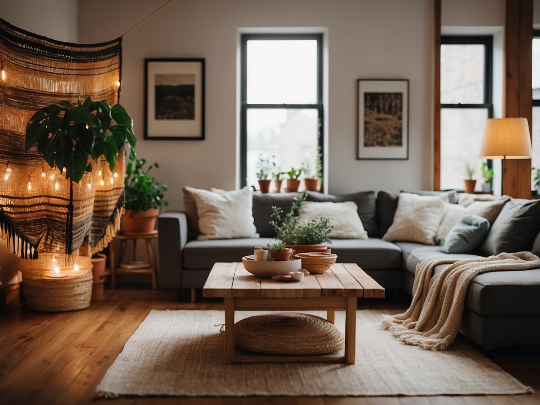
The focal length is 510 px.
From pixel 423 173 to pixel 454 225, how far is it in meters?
1.01

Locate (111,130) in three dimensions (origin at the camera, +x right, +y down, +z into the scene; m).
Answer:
(-1.07, -0.49, 3.43)

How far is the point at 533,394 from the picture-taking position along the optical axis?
2178 mm

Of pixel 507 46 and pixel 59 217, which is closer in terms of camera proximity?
pixel 59 217

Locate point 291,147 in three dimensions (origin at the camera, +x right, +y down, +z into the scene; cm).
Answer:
(21, -54, 508)

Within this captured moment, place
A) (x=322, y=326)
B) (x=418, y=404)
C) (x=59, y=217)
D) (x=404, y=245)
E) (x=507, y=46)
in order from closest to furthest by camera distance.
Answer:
(x=418, y=404), (x=322, y=326), (x=59, y=217), (x=404, y=245), (x=507, y=46)

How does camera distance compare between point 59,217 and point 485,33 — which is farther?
point 485,33

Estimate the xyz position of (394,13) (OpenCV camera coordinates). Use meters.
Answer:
(1.16, -1.76, 4.79)

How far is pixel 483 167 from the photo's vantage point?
4916mm

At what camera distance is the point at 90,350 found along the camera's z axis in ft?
8.88

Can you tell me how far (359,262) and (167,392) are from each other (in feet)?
6.75

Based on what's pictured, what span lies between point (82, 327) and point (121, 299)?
0.84 m

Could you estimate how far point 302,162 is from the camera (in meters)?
5.04

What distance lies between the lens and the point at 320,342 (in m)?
2.60

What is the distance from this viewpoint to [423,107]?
486 cm

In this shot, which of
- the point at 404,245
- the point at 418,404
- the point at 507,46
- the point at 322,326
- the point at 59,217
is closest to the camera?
the point at 418,404

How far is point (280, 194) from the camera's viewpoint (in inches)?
180

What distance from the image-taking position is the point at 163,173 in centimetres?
481

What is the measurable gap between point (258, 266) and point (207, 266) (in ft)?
4.10

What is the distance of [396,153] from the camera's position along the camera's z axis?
15.9 feet

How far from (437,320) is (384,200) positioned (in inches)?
67.2

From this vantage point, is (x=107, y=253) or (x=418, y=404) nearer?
(x=418, y=404)

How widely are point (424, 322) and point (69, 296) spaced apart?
234 cm
